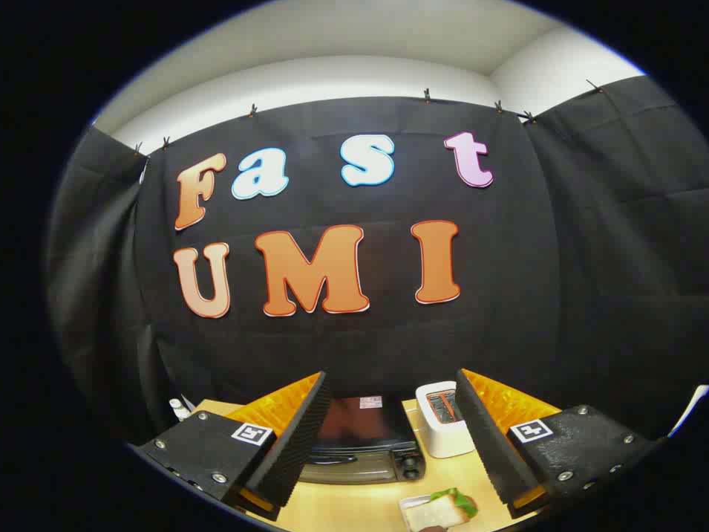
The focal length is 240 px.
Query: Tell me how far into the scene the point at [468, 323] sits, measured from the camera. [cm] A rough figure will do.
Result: 73
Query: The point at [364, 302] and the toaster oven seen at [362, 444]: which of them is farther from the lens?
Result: point at [364, 302]
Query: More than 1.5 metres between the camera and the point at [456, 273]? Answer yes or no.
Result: No
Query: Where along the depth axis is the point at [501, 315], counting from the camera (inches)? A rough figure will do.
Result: 28
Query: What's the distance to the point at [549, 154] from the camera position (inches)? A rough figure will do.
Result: 25
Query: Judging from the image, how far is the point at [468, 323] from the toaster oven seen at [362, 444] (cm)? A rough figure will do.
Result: 59
